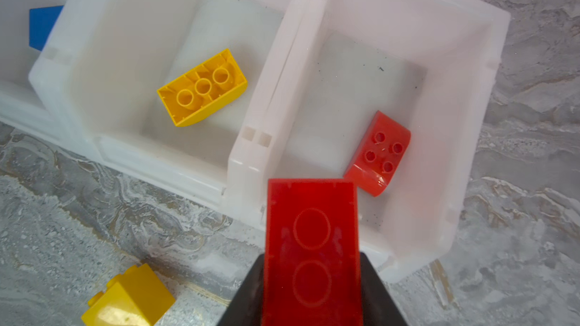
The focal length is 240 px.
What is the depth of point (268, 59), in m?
0.140
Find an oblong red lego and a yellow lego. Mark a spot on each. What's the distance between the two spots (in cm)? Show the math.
Oblong red lego: pixel (311, 217), depth ≈ 8.2 cm
Yellow lego: pixel (201, 88), depth ≈ 19.6 cm
Gap across the image ≈ 10.8 cm
Depth gap = 19.6 − 8.2 = 11.4 cm
Distance = √(gap across the image² + depth gap²) = √(10.8² + 11.4²) = 15.7 cm
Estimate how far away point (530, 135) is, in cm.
22.2
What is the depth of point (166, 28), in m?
0.195
